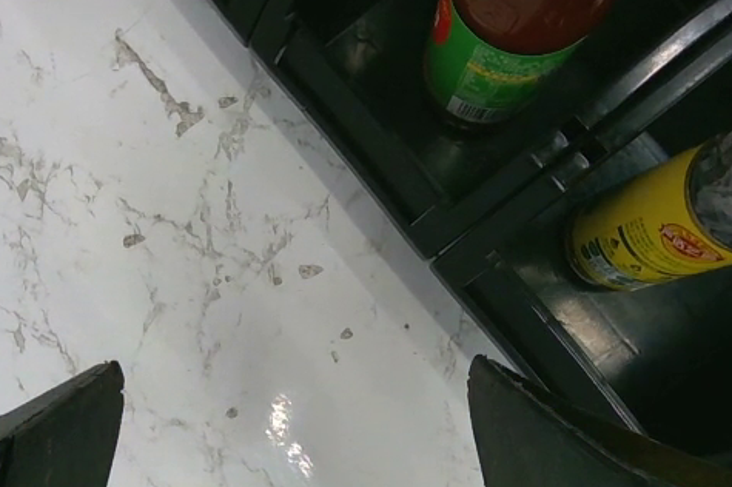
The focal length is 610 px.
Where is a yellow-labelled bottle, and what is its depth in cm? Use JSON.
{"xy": [700, 213], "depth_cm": 16.9}
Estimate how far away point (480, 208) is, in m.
0.219
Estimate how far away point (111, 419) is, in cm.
14.0
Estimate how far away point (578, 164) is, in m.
0.197
